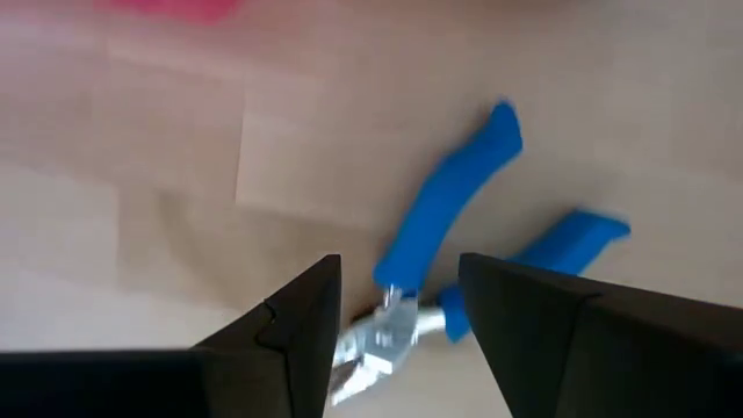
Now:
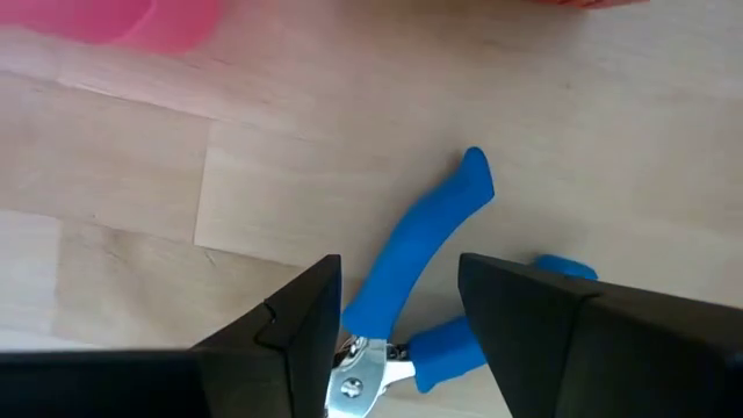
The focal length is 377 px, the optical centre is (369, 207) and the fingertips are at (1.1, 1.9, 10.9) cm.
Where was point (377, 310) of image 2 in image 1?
[407, 264]
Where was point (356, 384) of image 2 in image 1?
[389, 337]
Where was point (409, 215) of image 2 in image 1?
[435, 175]
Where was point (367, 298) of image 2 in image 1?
[398, 253]
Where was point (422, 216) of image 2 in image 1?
[448, 175]
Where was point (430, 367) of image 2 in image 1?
[458, 320]
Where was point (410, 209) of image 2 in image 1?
[437, 168]
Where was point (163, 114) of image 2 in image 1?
[201, 79]
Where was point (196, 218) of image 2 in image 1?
[237, 178]
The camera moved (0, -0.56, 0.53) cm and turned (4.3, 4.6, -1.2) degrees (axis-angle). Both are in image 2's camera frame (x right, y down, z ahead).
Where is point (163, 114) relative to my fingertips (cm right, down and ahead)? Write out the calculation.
In image 1: (201, 79)
Lens distortion: small
With the camera's turn undone = (201, 79) rotated by (-4.3, -4.6, 1.2) degrees = (170, 102)
Disparity in y = 102 - 114 = -12 px
Pixels from centre = 102 - 207 = -105 px
Depth = (focal length * move down - pixels from centre * move ahead) / disparity = (377 * (-0.56) - (-105) * 0.53) / (-12) = (-211.12 - (-55.65)) / (-12) = -155.47 / (-12) = 13.0 cm
Right of the camera = (x - centre x) * depth / focal length = (163 - 369) * 13.0 / 377 = -7.1 cm
Down from the camera = (y - centre y) * depth / focal length = (114 - 207) * 13.0 / 377 = -3.2 cm
From the fingertips = (right, down, depth) - fingertips = (-7.1, -3.2, 13.0) - (1.1, 1.9, 10.9) = (-8.2, -5.1, 2.1) cm
Between the fingers? no
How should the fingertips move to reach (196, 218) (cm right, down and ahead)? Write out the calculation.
In image 1: (237, 178)
Lens distortion: small
With the camera's turn undone = (237, 178) rotated by (-4.3, -4.6, 1.2) degrees = (203, 203)
Disparity in y = 203 - 218 = -15 px
Pixels from centre = 203 - 207 = -4 px
Depth = (focal length * move down - pixels from centre * move ahead) / disparity = (377 * (-0.56) - (-4) * 0.53) / (-15) = (-211.12 - (-2.12)) / (-15) = -209 / (-15) = 13.9 cm
Right of the camera = (x - centre x) * depth / focal length = (196 - 369) * 13.9 / 377 = -6.4 cm
Down from the camera = (y - centre y) * depth / focal length = (218 - 207) * 13.9 / 377 = 0.4 cm
From the fingertips = (right, down, depth) - fingertips = (-6.4, 0.4, 13.9) - (1.1, 1.9, 10.9) = (-7.5, -1.5, 3.0) cm
Between the fingers? no
